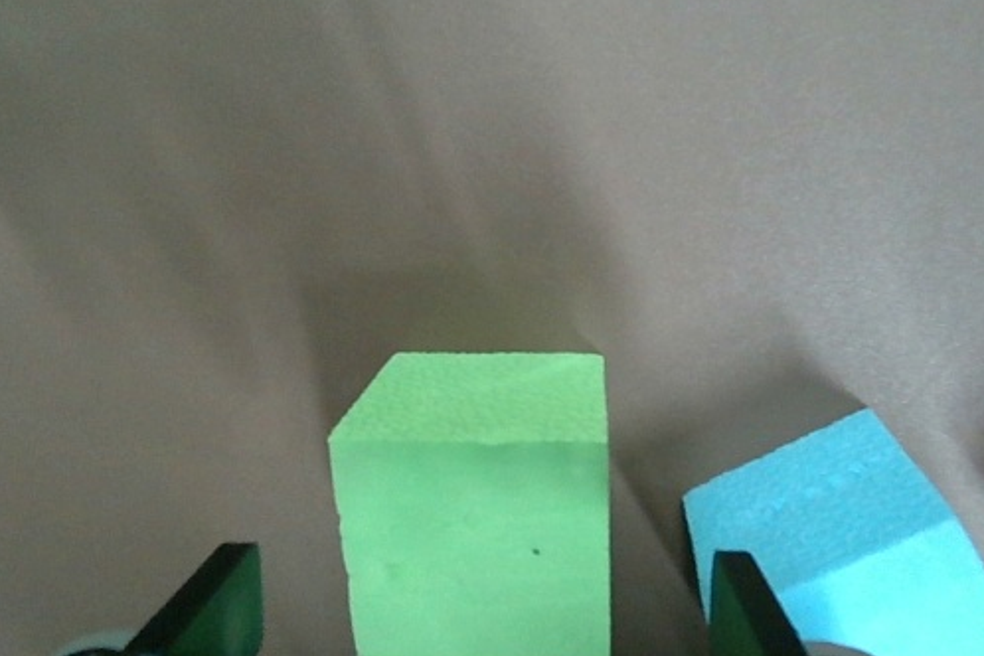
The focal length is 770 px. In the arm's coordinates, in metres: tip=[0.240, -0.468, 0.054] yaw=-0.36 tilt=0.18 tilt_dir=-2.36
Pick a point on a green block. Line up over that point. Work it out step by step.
Green block: pixel (471, 459)
Going straight down, the gripper lands at: (492, 567)
Error right in the image: about -0.004 m
Error up in the image: about 0.027 m
Image right, in the arm's axes = (cos(yaw), sin(yaw)) = (cos(-0.36), sin(-0.36)) = (0.936, -0.352)
Image up, in the arm's axes = (-sin(yaw), cos(yaw)) = (0.352, 0.936)
Move = error right * image right + error up * image up = -0.004 * (0.936, -0.352) + 0.027 * (0.352, 0.936) = (0.006, 0.027) m
New position = tip + move = (0.240, -0.468) + (0.006, 0.027) = (0.246, -0.441) m
Distance to move = sqrt(0.006^2 + 0.027^2) = 0.028 m
Already lined up (within 0.02 m)? 0.028 >= 0.02, so no
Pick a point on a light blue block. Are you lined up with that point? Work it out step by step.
Light blue block: pixel (874, 570)
Going straight down, the gripper lands at: (492, 567)
Error right in the image: about 0.083 m
Error up in the image: about 0.002 m
Image right, in the arm's axes = (cos(yaw), sin(yaw)) = (cos(-0.36), sin(-0.36)) = (0.936, -0.352)
Image up, in the arm's axes = (-sin(yaw), cos(yaw)) = (0.352, 0.936)
Move = error right * image right + error up * image up = 0.083 * (0.936, -0.352) + 0.002 * (0.352, 0.936) = (0.078, -0.027) m
New position = tip + move = (0.240, -0.468) + (0.078, -0.027) = (0.318, -0.495) m
Distance to move = sqrt(0.078^2 + (-0.027)^2) = 0.083 m
Lined up (within 0.02 m)? 0.083 >= 0.02, so no
